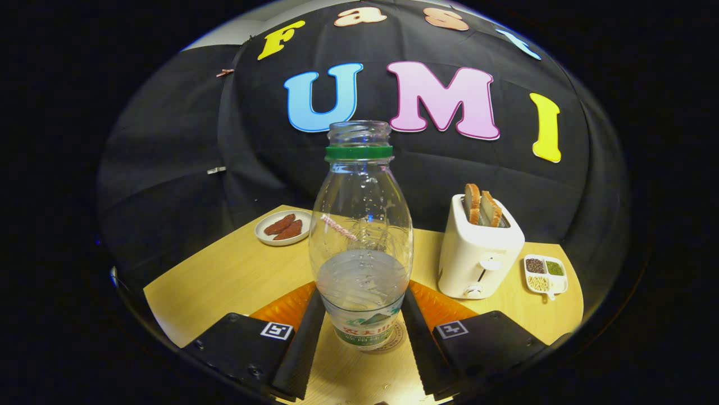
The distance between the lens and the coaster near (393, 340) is 7.1 in.
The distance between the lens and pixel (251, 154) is 29.2 in.
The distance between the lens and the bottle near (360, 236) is 3.4 in.
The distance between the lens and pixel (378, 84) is 17.6 in.
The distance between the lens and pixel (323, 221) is 3.5 in.
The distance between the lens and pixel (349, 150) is 3.1 in.
